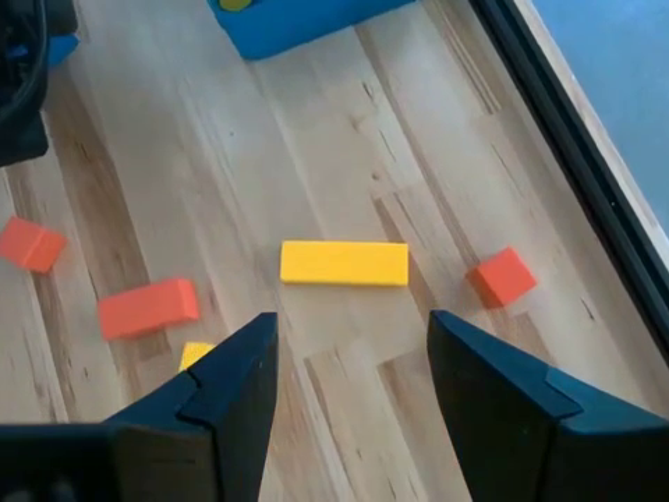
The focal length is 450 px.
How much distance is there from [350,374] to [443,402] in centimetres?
23.3

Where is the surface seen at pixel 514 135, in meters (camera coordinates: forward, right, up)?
(0.352, 0.138, 0.088)

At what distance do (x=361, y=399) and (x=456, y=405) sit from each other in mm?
241

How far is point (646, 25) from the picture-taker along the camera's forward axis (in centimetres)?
133.3

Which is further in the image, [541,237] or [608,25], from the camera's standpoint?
[608,25]

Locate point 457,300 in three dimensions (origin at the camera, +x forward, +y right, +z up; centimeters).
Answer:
(33.0, 8.8, -3.6)

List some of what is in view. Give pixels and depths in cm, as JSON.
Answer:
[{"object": "yellow bar", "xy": [346, 262], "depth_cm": 32.2}, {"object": "red-orange cube", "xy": [502, 276], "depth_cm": 30.2}]

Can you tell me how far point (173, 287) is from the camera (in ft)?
1.008

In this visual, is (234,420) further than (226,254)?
No

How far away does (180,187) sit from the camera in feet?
1.155

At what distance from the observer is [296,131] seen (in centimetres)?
35.8

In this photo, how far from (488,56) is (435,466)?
31.2cm

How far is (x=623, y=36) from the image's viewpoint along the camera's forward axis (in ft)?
4.366

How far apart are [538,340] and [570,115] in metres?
0.164

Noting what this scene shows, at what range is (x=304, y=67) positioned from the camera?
369mm

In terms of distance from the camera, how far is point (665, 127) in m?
1.279

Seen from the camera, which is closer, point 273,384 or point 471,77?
point 273,384

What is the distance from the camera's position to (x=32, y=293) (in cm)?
33.9
